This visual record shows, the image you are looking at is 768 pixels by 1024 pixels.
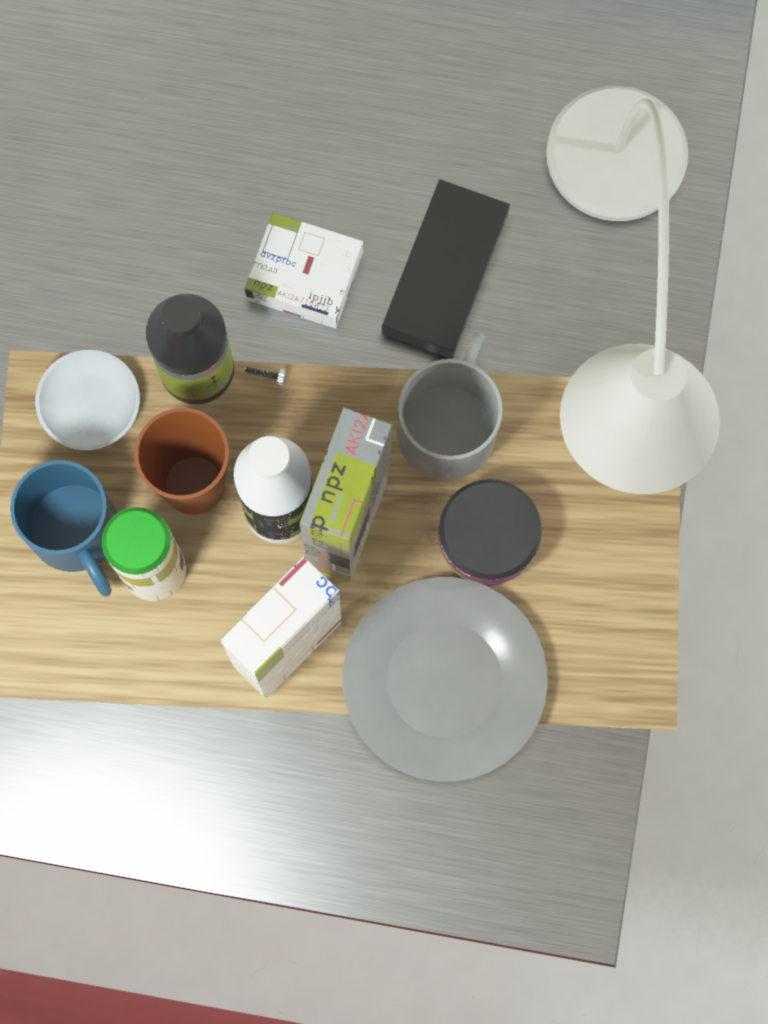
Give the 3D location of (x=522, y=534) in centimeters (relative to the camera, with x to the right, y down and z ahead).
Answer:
(11.4, 1.9, 151.2)

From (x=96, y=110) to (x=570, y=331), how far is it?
0.462 meters

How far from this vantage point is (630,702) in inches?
59.82

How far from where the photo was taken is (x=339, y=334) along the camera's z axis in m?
1.582

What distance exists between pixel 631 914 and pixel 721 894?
4.48 inches

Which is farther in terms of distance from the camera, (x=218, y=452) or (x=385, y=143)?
(x=385, y=143)

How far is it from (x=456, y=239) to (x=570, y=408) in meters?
0.263

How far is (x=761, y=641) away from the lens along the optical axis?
2319 mm

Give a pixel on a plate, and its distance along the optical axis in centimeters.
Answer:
(444, 679), 151.7 centimeters

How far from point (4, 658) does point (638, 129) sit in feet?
2.327

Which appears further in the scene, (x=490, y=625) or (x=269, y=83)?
(x=269, y=83)

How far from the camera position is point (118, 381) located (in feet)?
5.130

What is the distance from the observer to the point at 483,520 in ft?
4.967

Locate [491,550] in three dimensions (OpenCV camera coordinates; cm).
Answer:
(8.8, 3.2, 150.9)

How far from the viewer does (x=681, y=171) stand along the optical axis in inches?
62.99

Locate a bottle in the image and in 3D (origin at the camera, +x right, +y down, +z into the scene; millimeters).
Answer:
(190, 348), at (-153, -129, 1451)

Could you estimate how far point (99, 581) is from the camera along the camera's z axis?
1.468 meters

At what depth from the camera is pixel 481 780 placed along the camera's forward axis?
4.937 feet

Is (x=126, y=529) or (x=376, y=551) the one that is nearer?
(x=126, y=529)
